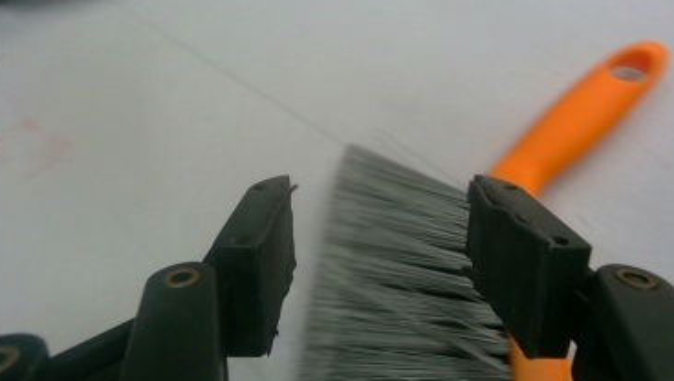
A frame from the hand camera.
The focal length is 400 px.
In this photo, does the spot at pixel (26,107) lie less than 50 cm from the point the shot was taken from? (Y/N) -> Y.
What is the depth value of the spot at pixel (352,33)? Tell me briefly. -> Somewhere near 22.8 cm.
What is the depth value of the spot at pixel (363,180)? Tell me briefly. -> Around 17.4 cm.
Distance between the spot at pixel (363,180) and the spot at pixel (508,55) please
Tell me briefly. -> approx 10.5 cm
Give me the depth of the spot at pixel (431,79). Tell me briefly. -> Maybe 20.1 cm.
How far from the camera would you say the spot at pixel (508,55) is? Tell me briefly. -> Approximately 20.3 cm.
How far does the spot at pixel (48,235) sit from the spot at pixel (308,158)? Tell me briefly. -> The distance is about 12.2 cm.
